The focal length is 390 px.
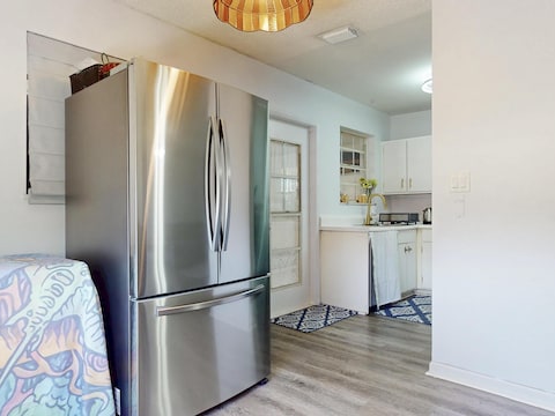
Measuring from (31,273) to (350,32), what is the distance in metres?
2.62

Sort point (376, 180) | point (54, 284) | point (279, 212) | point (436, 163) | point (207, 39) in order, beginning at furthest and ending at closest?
point (376, 180) → point (279, 212) → point (207, 39) → point (436, 163) → point (54, 284)

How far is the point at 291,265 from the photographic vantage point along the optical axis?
4.17 m

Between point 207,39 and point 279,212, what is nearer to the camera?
point 207,39

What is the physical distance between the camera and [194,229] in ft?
6.55

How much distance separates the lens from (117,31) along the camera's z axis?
254cm

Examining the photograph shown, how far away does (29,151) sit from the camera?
2158 mm

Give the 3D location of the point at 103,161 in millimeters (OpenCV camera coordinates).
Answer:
(-870, -234, 1955)

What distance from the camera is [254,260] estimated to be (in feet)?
7.62

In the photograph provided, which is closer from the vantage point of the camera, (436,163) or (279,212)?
(436,163)

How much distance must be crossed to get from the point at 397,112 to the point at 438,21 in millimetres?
3174

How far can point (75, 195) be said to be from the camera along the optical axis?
2.16 meters

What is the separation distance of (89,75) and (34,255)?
1007 millimetres

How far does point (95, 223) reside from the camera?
6.61 feet

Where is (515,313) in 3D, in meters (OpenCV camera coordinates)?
(1.33, 0.59, 2.19)

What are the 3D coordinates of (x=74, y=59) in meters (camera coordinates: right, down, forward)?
(-1.20, -0.88, 2.32)

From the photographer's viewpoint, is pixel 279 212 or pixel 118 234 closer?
pixel 118 234

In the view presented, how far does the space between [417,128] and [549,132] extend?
11.6 feet

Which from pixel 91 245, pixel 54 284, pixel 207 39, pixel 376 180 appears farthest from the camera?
pixel 376 180

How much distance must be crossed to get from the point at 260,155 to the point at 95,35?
128 cm

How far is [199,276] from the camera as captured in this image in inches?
79.2

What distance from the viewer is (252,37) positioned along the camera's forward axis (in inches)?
123

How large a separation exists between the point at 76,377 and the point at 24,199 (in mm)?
1039
